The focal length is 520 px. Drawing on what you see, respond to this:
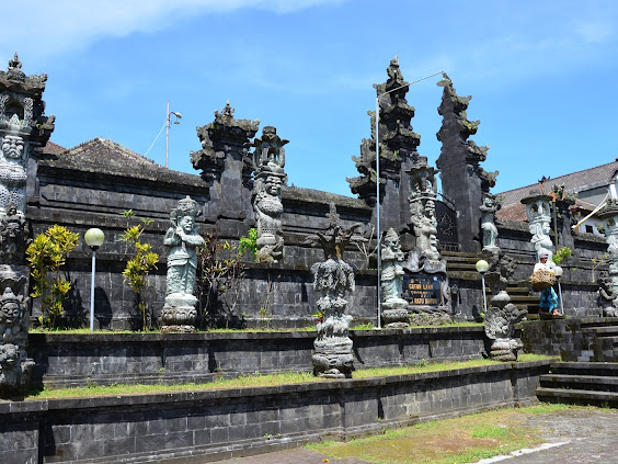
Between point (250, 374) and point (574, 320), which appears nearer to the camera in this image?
point (250, 374)

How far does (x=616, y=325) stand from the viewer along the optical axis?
51.6 feet

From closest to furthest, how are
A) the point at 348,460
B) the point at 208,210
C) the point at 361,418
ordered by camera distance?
the point at 348,460
the point at 361,418
the point at 208,210

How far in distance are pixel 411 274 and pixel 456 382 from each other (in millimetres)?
4667

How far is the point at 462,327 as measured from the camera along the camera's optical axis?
13971mm

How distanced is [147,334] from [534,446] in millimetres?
7058

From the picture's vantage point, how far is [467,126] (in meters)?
24.2

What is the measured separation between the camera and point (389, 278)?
1446 cm

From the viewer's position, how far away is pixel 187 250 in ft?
35.8

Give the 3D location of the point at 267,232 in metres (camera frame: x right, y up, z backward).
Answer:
(-1.14, 0.00, -14.50)

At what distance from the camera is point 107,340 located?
29.4ft

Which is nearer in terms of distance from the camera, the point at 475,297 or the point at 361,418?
the point at 361,418

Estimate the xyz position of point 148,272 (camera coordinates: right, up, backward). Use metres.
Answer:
(-3.48, -0.88, -11.36)

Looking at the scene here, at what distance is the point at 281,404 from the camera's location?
9269 mm

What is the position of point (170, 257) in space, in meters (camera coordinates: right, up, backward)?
(-2.89, -0.53, -10.90)

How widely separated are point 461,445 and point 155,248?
890 centimetres

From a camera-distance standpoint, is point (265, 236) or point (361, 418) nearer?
point (361, 418)

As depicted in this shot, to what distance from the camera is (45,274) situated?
33.8 feet

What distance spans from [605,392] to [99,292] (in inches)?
474

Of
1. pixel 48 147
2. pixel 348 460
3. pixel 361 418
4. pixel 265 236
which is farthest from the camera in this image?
pixel 48 147

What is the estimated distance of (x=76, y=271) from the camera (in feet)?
35.3

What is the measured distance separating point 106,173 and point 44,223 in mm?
2758

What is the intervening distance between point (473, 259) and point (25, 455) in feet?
58.5
